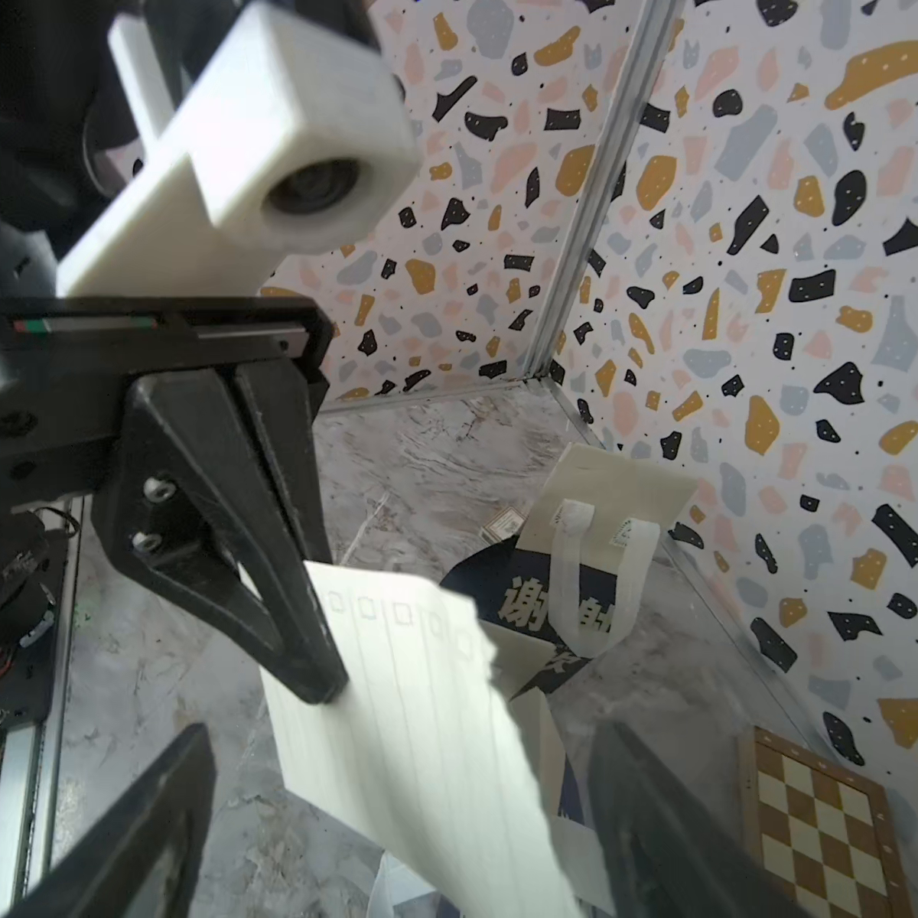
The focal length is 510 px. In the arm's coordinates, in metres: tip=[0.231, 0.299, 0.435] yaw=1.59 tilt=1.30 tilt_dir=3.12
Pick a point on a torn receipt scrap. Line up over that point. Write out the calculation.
Torn receipt scrap: pixel (409, 760)
Going straight down, the gripper lands at: (388, 809)
Gap right in the image ≈ 0.003 m
Gap up in the image ≈ 0.006 m
Image right, in the arm's axes = (cos(yaw), sin(yaw)) = (cos(1.59), sin(1.59)) = (-0.019, 1.000)
Image up, in the arm's axes = (-sin(yaw), cos(yaw)) = (-1.000, -0.019)
Move = gap right × image right + gap up × image up = 0.003 × (-0.019, 1.000) + 0.006 × (-1.000, -0.019) = (-0.006, 0.003) m
Goal = tip + move = (0.231, 0.299) + (-0.006, 0.003) = (0.225, 0.302) m
Length of the move = √((-0.006)² + 0.003²) = 0.007 m
Already lined up (within 0.02 m)? 0.007 < 0.02, so yes
